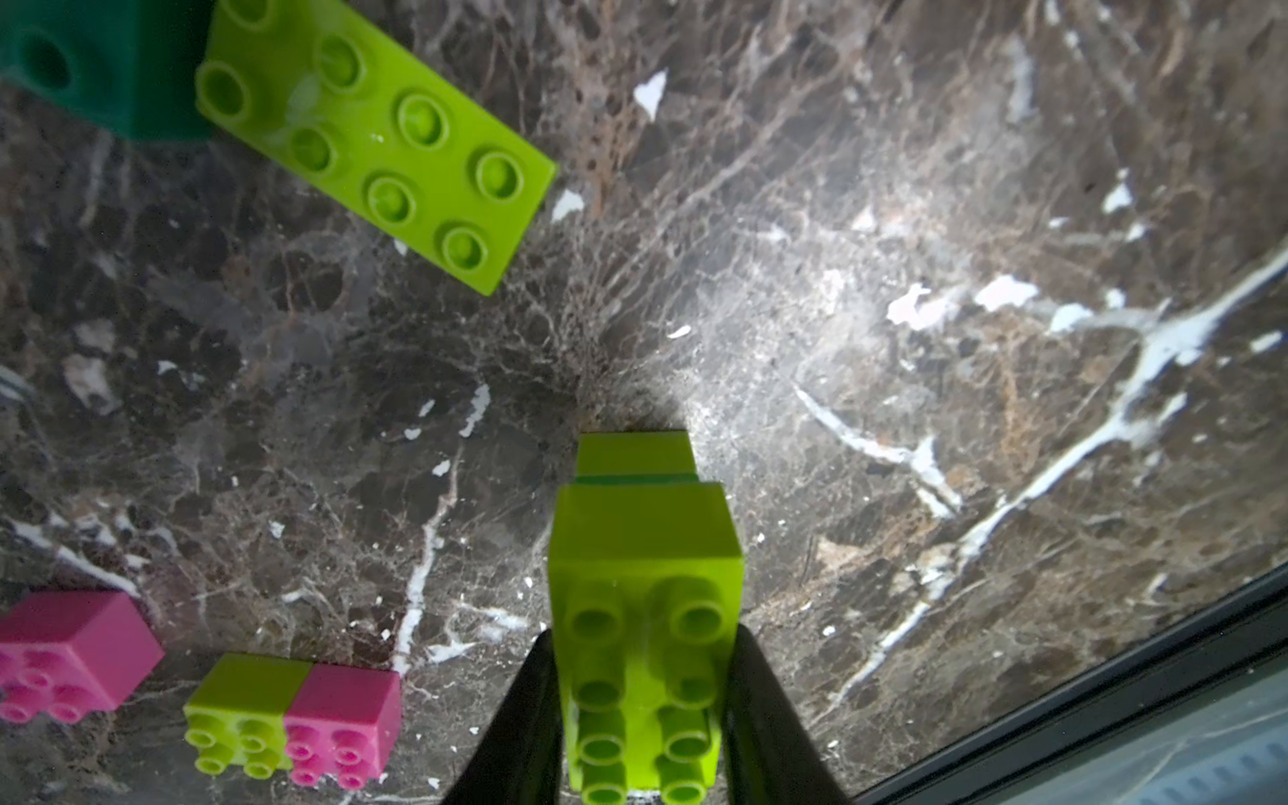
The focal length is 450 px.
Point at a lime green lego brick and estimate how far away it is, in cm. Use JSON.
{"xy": [646, 557], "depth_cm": 7.1}
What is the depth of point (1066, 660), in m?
0.179
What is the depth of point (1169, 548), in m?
0.154
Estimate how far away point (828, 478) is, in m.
0.139
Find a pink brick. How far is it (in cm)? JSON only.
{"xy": [342, 719], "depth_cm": 15.8}
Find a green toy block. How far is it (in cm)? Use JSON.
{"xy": [310, 85], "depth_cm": 8.5}
